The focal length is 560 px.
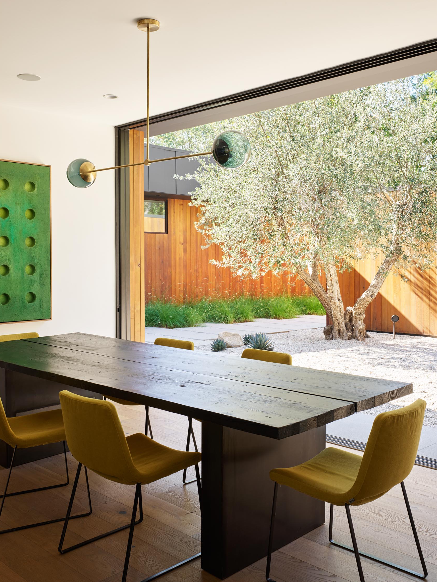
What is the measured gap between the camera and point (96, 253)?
5555mm

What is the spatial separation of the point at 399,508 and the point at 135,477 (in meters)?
1.56

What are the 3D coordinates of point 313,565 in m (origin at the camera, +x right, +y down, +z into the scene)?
(0.40, 1.17, 2.36)

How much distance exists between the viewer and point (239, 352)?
7439 millimetres

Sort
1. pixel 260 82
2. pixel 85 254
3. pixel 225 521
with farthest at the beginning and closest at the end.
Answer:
pixel 85 254, pixel 260 82, pixel 225 521

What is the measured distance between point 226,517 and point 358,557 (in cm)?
55

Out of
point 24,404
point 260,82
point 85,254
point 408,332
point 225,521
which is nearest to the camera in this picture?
point 225,521

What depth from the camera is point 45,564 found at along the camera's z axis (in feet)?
7.72

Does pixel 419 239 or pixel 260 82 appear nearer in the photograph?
pixel 260 82

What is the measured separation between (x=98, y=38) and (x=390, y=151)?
3.35 m

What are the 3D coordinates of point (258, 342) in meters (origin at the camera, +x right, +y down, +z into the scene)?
(0.50, 0.64, 6.93)

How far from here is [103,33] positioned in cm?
334

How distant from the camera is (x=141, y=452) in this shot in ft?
8.31

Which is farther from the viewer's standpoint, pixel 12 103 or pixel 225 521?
pixel 12 103

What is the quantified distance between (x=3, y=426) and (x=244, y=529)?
124cm

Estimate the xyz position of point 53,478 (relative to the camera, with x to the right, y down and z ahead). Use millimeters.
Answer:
(-1006, 1141, 3369)

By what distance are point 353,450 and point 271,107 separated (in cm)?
280

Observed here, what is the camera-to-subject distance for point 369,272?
23.3 feet

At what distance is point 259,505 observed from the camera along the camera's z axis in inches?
95.0

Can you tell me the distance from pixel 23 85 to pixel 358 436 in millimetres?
3724

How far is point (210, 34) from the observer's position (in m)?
3.34

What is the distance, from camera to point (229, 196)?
717 cm

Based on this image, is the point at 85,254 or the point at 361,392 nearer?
the point at 361,392
